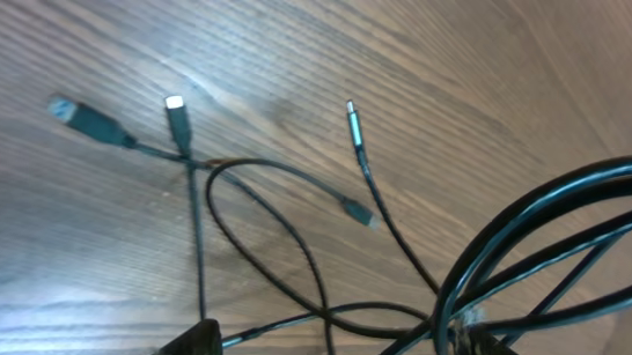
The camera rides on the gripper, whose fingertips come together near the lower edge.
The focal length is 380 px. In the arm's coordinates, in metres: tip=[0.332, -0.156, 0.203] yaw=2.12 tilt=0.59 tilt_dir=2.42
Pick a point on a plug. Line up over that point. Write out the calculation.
Plug: at (74, 113)
Spot straight below the gripper: (181, 180)
Offset right in the picture ≈ -0.057 m
Offset up in the picture ≈ 0.047 m
Picture right, in the arm's axes = (cos(yaw), sin(yaw)) = (cos(2.12), sin(2.12)) = (-0.522, 0.853)
Picture up, in the arm's axes = (-sin(yaw), cos(yaw)) = (-0.853, -0.522)
Move = offset right * picture right + offset up * picture up = -0.057 * (-0.522, 0.853) + 0.047 * (-0.853, -0.522) = (-0.010, -0.073) m
Target = tip + move = (0.332, -0.156) + (-0.010, -0.073) = (0.322, -0.229) m
Distance to move = sqrt((-0.010)^2 + (-0.073)^2) = 0.074 m
Lined up to begin with (within 0.02 m)? 0.074 >= 0.02, so no
